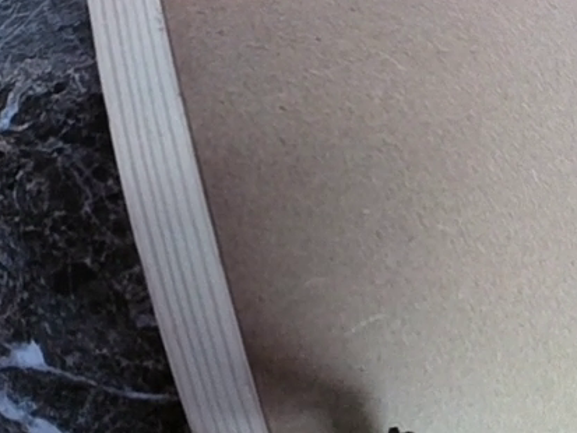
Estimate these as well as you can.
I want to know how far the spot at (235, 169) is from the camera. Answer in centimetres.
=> The camera is 10 centimetres from the spot at (235, 169).
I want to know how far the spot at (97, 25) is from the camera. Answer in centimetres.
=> The camera is 9 centimetres from the spot at (97, 25).
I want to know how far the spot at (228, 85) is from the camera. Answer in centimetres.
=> The camera is 10 centimetres from the spot at (228, 85).
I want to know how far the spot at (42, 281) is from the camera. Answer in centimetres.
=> The camera is 10 centimetres from the spot at (42, 281).
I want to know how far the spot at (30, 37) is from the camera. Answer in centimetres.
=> The camera is 10 centimetres from the spot at (30, 37).
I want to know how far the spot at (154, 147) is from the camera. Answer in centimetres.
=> The camera is 9 centimetres from the spot at (154, 147).
